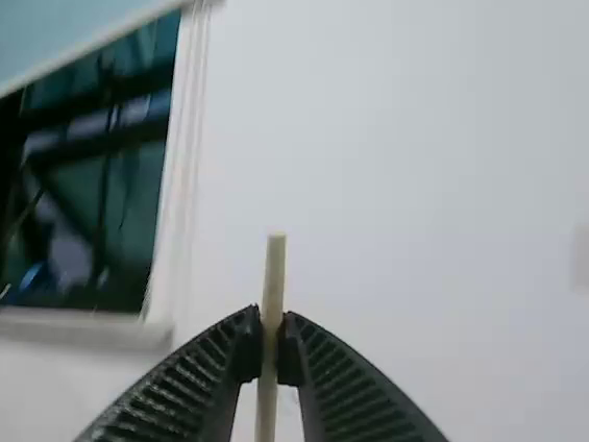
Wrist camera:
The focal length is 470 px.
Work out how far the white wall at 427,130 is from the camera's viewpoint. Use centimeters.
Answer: The camera is 53.5 centimeters from the white wall at 427,130.
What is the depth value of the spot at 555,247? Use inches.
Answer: Maybe 17.5 inches.
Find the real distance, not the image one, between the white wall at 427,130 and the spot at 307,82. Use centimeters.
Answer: ~19.1 centimeters
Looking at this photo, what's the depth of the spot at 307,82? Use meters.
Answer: I'd estimate 0.642 meters.
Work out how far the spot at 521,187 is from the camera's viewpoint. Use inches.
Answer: Depth: 18.5 inches.
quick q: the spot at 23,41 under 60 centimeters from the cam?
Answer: nope
